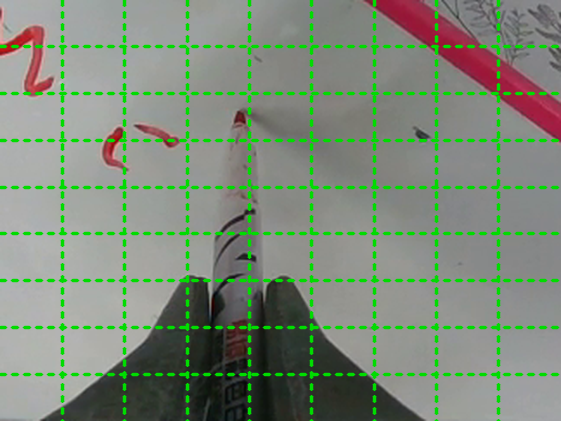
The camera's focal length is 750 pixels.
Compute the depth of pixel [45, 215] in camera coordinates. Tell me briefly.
Estimated at 24.0 cm.

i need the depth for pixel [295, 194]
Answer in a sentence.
It's about 20.2 cm away.

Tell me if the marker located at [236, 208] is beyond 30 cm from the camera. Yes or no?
No

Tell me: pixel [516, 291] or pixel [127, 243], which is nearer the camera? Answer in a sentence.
It's pixel [516, 291].

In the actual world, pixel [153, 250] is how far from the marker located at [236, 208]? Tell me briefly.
Estimated: 8.7 cm.

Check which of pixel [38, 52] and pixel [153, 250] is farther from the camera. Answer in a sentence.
I'd go with pixel [153, 250].

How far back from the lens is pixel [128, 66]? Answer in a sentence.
Pixel [128, 66] sits about 19.3 cm away.

